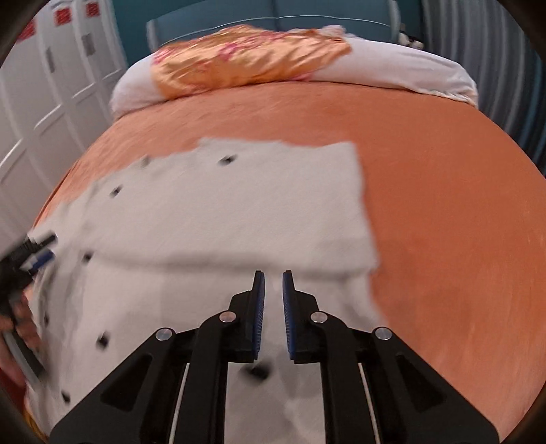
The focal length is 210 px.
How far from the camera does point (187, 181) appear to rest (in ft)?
0.87

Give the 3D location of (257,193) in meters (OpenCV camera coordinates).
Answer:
(-0.016, -0.031, 0.228)

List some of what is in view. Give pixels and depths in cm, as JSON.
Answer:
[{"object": "pillow", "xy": [408, 68], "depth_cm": 46.7}, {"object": "white garment", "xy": [217, 211], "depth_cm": 22.0}, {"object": "orange bedsheet", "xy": [443, 205], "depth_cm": 20.3}]

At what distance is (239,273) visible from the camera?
17.1cm

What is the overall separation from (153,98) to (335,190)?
2.865 ft

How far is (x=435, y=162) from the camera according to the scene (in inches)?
10.25

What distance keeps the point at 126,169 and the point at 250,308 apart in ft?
1.28

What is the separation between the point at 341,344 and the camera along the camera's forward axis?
6.0cm

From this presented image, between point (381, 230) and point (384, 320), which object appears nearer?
point (384, 320)

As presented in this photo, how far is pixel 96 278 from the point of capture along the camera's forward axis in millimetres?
181

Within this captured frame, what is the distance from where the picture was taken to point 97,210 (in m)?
0.27

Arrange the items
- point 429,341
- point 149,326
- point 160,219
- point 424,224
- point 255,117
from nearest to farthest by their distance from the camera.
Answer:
point 429,341 → point 149,326 → point 424,224 → point 160,219 → point 255,117

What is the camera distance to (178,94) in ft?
2.17

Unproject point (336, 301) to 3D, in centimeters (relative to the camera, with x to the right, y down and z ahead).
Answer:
(4.7, 5.8, 14.3)

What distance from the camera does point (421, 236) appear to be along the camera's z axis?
0.18 metres

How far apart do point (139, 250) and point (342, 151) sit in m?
0.27

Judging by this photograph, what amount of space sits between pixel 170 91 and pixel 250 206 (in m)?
0.76

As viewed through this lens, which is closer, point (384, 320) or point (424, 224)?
point (384, 320)
